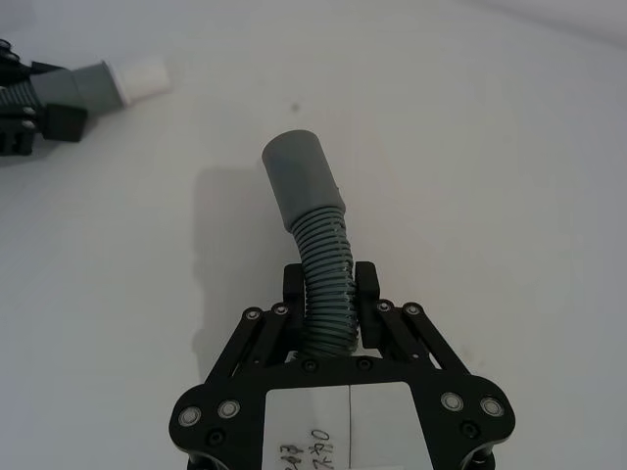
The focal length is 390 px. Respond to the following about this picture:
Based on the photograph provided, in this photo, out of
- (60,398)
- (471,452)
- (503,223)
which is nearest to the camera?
(471,452)

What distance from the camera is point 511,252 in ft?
0.69

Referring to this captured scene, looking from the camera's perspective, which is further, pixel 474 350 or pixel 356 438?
pixel 474 350

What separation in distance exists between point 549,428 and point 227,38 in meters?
0.27

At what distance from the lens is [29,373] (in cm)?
16.3

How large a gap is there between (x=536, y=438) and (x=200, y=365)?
15.7cm

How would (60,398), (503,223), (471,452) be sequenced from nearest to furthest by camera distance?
1. (471,452)
2. (60,398)
3. (503,223)

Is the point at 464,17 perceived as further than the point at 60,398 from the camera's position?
Yes

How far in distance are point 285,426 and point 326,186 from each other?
0.10m

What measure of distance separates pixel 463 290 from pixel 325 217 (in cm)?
8.8

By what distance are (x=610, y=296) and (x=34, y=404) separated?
0.916 ft

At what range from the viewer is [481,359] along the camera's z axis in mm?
187

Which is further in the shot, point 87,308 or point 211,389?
point 87,308

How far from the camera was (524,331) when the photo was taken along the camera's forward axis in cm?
19.4

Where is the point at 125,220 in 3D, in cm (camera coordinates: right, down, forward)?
(-9.5, -0.7, 19.1)

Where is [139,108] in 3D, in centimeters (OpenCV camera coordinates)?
(-9.9, -7.1, 21.4)

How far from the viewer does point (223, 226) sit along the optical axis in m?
0.20

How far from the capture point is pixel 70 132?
0.632 ft

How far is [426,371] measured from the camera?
11.5 centimetres

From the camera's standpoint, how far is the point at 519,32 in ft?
0.82

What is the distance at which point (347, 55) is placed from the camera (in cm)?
24.0

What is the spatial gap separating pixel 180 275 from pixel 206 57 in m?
0.14

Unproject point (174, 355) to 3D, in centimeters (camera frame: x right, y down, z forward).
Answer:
(-6.2, 5.4, 17.0)
